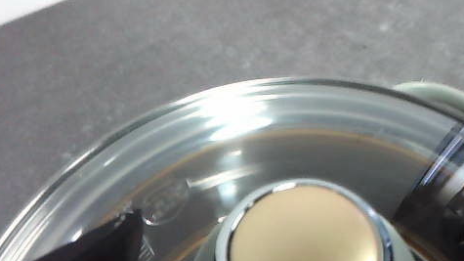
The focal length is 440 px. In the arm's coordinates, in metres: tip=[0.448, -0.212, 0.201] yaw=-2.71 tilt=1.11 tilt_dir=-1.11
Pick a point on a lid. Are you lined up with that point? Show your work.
Lid: at (187, 160)
Going straight down, the gripper lands at: (293, 221)
Error right in the image ≈ -0.053 m
Error up in the image ≈ 0.062 m
Image right, in the arm's axes = (cos(yaw), sin(yaw)) = (cos(-2.71), sin(-2.71)) = (-0.908, -0.418)
Image up, in the arm's axes = (-sin(yaw), cos(yaw)) = (0.418, -0.908)
Move = error right × image right + error up × image up = -0.053 × (-0.908, -0.418) + 0.062 × (0.418, -0.908) = (0.074, -0.034) m
Goal = tip + move = (0.448, -0.212) + (0.074, -0.034) = (0.522, -0.246) m
Distance to move = √(0.074² + (-0.034)²) = 0.081 m
Lined up (within 0.02 m)? 0.081 ≥ 0.02, so no
